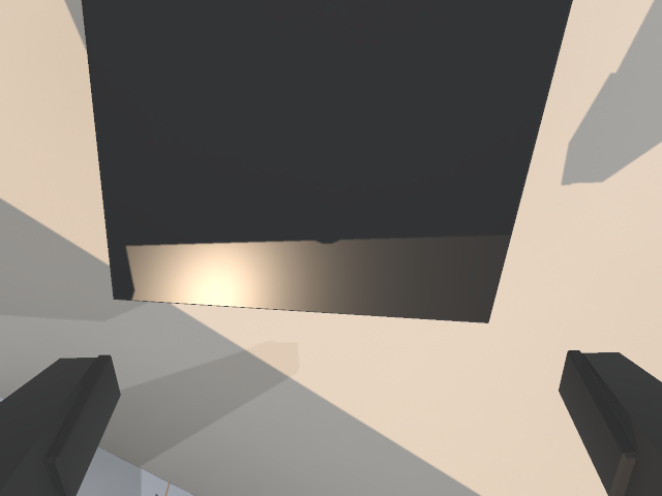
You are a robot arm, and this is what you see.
Query: Need to know if the block seen at (318,149) is further from the camera than the surface at (366,424). Return a boolean.
Result: False
Query: Please compare the surface at (23,16) and the surface at (506,361) and say which is nearer to the camera.
Result: The surface at (23,16).
Query: which of the surface at (623,206) and the surface at (411,422) does the camera see from farther away
Result: The surface at (411,422).
